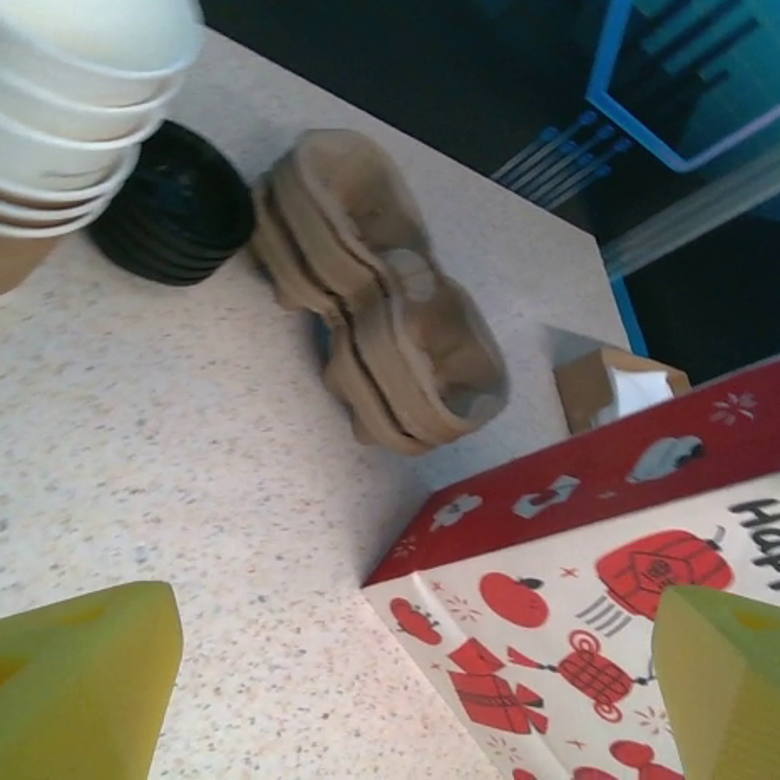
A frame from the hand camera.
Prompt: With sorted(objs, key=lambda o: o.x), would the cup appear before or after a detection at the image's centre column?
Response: before

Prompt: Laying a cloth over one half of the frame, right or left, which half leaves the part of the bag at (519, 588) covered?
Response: right

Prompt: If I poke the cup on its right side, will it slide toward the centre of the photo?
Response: no

